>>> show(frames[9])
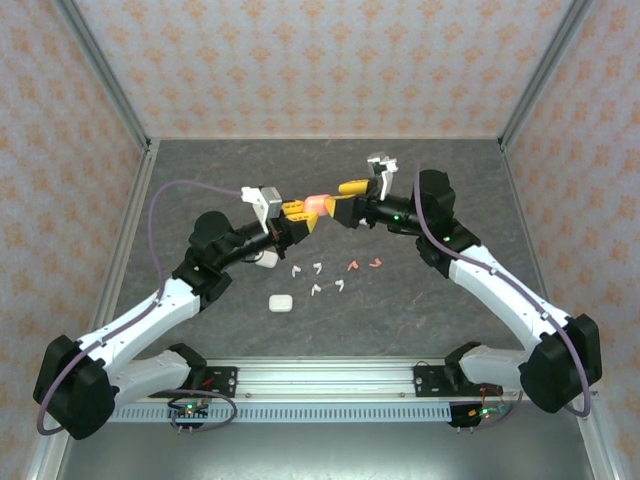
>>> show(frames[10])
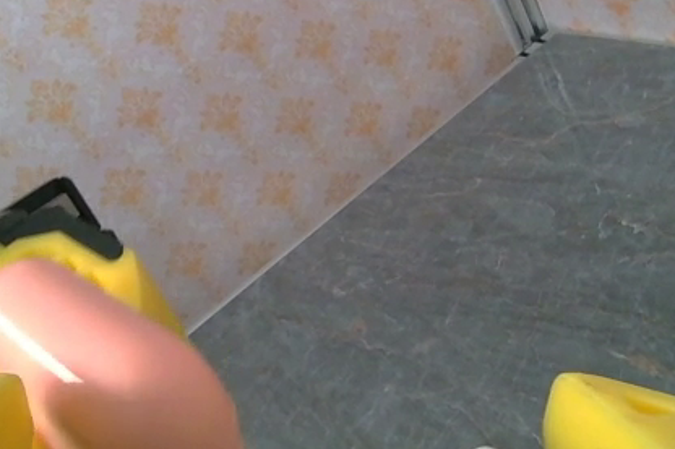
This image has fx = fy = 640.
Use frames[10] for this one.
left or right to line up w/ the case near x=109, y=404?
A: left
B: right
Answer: A
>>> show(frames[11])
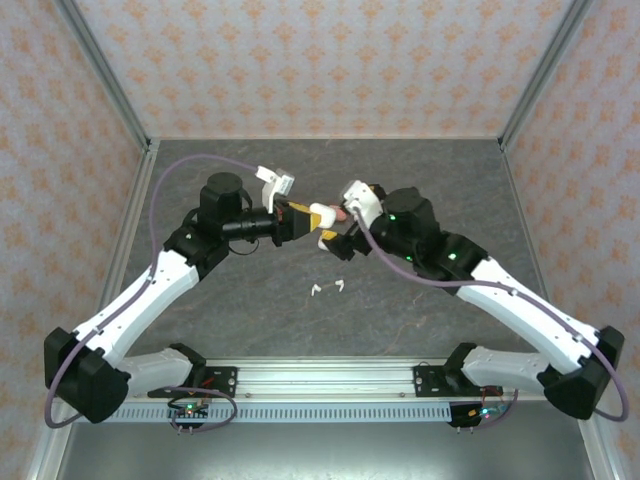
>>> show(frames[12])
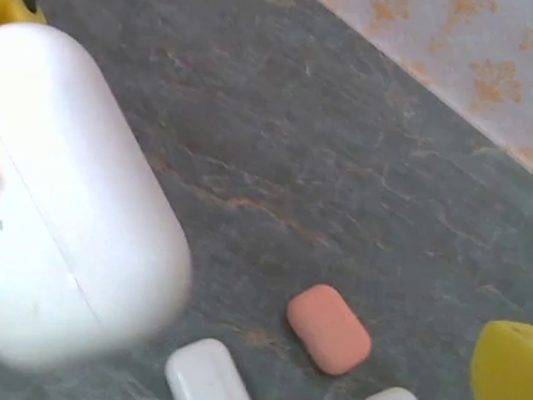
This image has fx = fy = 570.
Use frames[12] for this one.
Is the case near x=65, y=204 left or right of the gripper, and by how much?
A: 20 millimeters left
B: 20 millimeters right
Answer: A
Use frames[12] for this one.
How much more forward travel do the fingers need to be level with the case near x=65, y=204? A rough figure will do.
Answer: 10 millimeters
